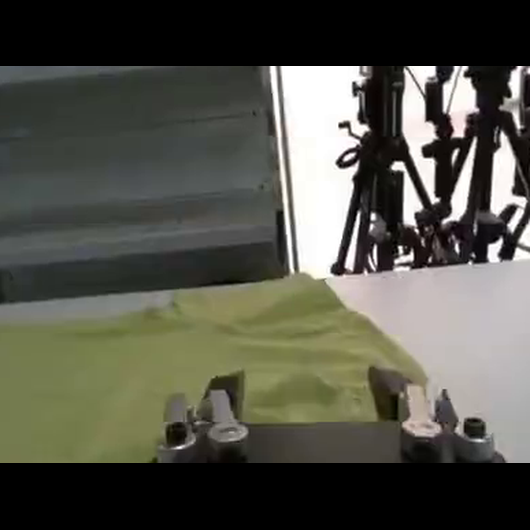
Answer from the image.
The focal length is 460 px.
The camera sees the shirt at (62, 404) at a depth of 33 centimetres.
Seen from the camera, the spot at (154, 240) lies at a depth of 100 centimetres.
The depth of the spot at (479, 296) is 41 centimetres.
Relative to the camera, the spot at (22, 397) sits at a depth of 34 centimetres.
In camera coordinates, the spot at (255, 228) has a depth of 97 centimetres.
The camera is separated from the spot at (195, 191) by 133 centimetres.
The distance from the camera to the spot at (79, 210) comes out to 132 centimetres.
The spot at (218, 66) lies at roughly 122 centimetres from the camera.
